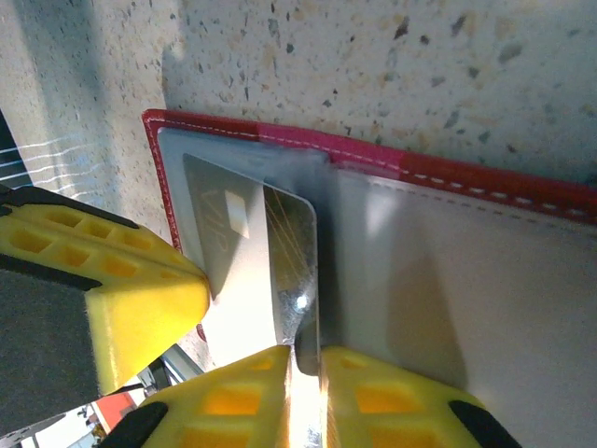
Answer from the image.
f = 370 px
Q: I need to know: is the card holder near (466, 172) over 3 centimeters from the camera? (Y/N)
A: Y
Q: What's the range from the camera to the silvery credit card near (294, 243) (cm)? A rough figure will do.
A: In this image, the depth of the silvery credit card near (294, 243) is roughly 8 centimeters.
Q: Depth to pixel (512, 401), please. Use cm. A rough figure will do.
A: The camera is separated from pixel (512, 401) by 6 centimeters.
